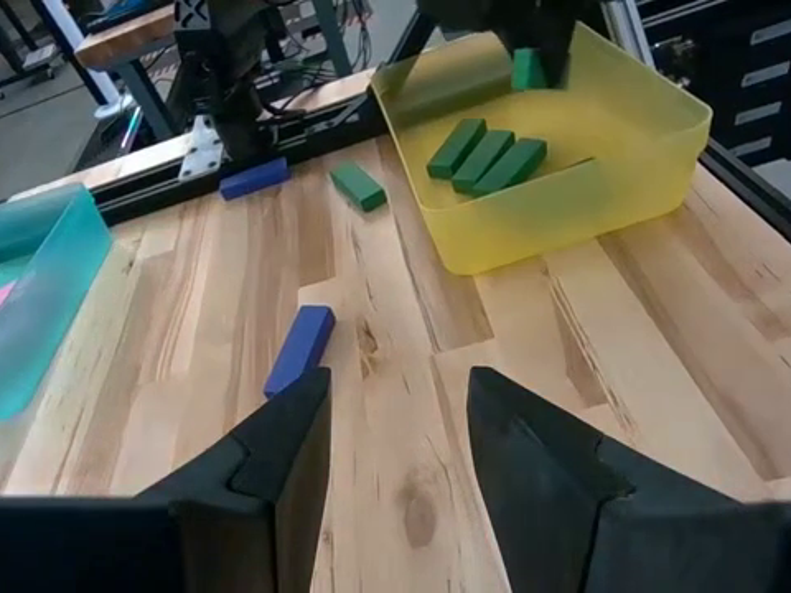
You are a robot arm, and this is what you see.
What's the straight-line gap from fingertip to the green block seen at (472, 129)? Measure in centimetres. approx 42.8 centimetres
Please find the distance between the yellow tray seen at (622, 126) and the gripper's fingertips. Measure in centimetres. roughly 42.6 centimetres
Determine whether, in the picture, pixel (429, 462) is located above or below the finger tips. below
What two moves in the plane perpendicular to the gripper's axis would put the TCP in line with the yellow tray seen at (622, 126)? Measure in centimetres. right: 20.9 centimetres / up: 4.2 centimetres
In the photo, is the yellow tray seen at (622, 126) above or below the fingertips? above
